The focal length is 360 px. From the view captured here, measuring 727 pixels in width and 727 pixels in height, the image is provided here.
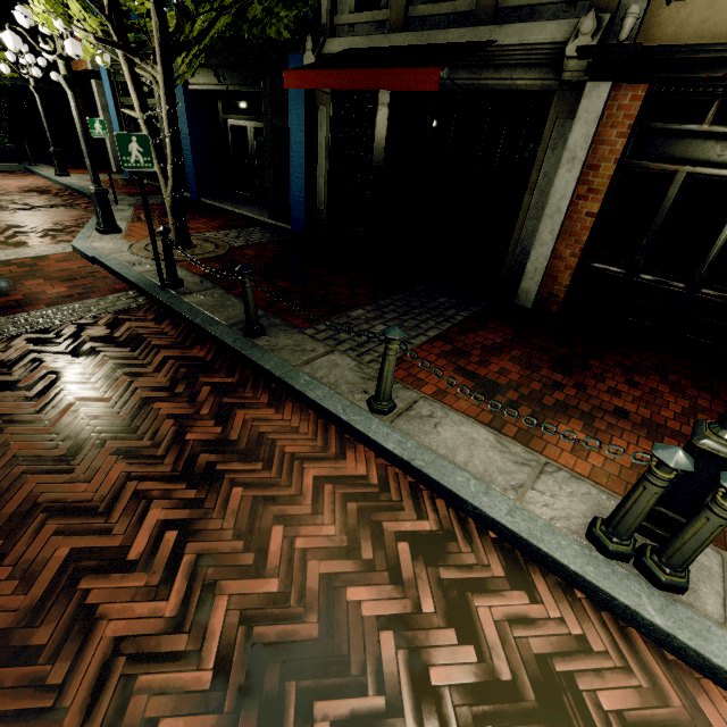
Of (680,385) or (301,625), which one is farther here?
(680,385)

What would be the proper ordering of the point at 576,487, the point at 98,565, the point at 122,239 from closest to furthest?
1. the point at 98,565
2. the point at 576,487
3. the point at 122,239

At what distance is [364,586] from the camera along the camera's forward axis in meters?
2.23

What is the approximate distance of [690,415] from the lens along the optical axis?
3930 millimetres

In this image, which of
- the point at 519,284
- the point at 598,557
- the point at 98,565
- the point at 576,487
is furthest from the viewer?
the point at 519,284

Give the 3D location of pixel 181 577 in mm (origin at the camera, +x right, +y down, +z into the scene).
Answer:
(-1095, 1286, 2184)

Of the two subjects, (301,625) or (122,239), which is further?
(122,239)

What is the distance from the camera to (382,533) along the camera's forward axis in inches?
100

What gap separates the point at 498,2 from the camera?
5.32m

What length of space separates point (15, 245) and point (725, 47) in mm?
10941

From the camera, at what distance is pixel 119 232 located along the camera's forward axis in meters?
7.67

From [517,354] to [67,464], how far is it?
15.6ft

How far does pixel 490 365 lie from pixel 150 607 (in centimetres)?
388

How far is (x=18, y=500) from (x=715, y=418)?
6.34 m

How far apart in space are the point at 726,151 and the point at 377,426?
5.44 metres

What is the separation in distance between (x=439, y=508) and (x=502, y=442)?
0.91m

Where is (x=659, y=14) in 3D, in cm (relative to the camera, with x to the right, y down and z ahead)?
(363, -429, 446)

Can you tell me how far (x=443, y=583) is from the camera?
2297 millimetres

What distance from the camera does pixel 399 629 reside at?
206 cm

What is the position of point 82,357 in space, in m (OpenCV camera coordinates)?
(-3.11, -0.07, 4.02)

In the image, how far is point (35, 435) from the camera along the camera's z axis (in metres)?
3.01

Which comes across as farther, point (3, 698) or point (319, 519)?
point (319, 519)

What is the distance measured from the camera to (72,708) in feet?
5.47
